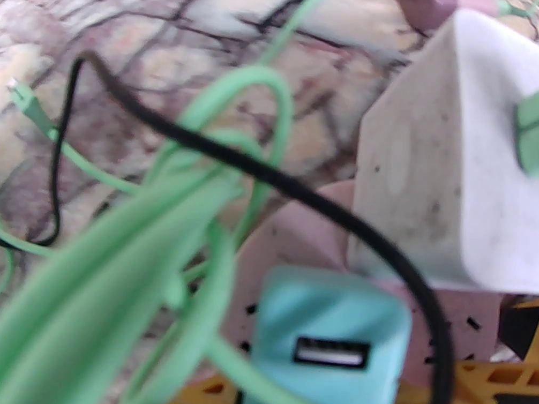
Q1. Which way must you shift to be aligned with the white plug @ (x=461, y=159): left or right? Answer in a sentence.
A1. The white plug @ (x=461, y=159) is positioned to the gripper's right.

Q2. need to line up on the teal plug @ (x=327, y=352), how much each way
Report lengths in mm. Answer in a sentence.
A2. Lining up the fingers on the teal plug @ (x=327, y=352) means moving them 9 mm to the right and 34 mm up.

